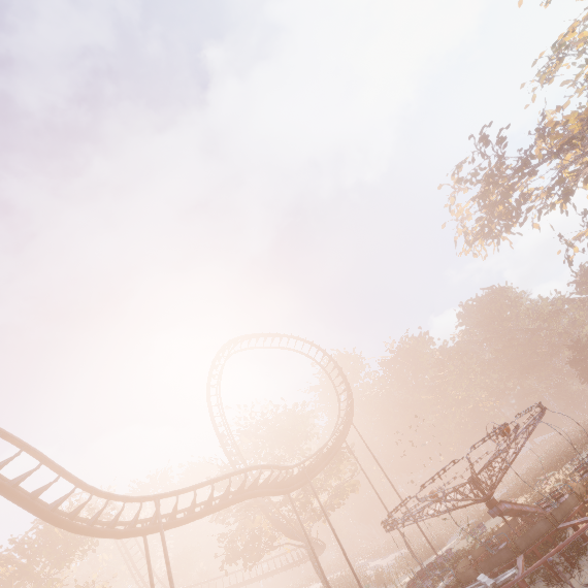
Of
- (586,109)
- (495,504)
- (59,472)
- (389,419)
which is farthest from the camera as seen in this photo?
(389,419)

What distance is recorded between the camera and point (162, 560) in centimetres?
7061

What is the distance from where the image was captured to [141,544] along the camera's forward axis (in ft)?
206

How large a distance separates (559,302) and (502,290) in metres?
9.44

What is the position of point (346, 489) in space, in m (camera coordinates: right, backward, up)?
(5.71, -35.83, -20.88)

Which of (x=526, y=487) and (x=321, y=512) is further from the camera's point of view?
(x=321, y=512)

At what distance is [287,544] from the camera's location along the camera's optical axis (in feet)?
107

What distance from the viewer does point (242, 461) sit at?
101 ft

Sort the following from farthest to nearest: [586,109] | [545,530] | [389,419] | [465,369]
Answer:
[465,369] → [389,419] → [586,109] → [545,530]

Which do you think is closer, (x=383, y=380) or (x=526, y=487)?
(x=526, y=487)

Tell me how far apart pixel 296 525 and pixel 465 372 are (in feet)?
190

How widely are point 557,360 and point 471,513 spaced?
34138 millimetres

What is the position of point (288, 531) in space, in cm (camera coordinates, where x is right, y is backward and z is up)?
(-42, -3133, -2207)

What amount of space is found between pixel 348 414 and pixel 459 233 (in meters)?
23.0

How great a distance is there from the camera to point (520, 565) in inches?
433

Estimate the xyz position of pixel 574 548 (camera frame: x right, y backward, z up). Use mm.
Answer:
(9935, -11691, -8965)

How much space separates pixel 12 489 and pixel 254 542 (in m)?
24.3

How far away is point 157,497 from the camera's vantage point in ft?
50.8

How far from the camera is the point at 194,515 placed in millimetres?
16376

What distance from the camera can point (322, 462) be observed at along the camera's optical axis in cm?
2605

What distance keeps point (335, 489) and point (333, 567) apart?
31.5 m

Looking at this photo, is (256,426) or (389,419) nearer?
(256,426)

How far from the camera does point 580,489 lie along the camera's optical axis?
13625 mm
